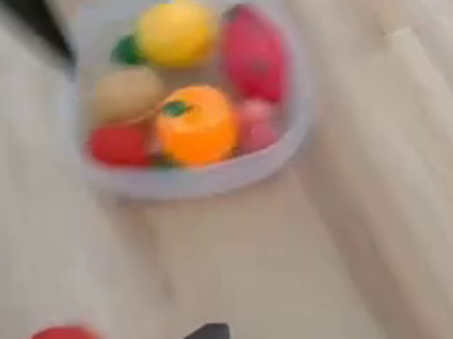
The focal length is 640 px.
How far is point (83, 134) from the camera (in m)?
0.47
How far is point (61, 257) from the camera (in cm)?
43.1
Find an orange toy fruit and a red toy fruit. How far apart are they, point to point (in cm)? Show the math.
Orange toy fruit: pixel (195, 124), depth ~ 41.7 cm
Red toy fruit: pixel (251, 51), depth ~ 44.6 cm
Difference in the image plane ~ 6.6 cm
Depth difference = 44.6 - 41.7 = 2.9 cm
Total distance = sqrt(difference in the image plane**2 + depth difference**2) = sqrt(6.6**2 + 2.9**2) = 7.2 cm
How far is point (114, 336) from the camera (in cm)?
41.0
